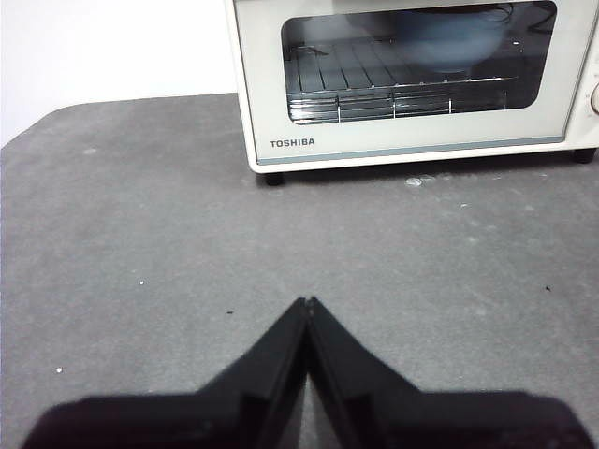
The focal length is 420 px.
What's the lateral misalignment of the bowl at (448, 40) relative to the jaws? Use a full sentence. The side offset from the fingertips to the bowl at (448, 40) works out to 4.6 inches to the right.
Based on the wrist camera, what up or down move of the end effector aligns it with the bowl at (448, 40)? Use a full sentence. The vertical component of the bowl at (448, 40)'s offset from the gripper axis, in the wrist image, is 3.6 inches up.
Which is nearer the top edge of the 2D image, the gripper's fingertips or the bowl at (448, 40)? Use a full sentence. The bowl at (448, 40) is nearer the top of the 2D image than the gripper's fingertips.
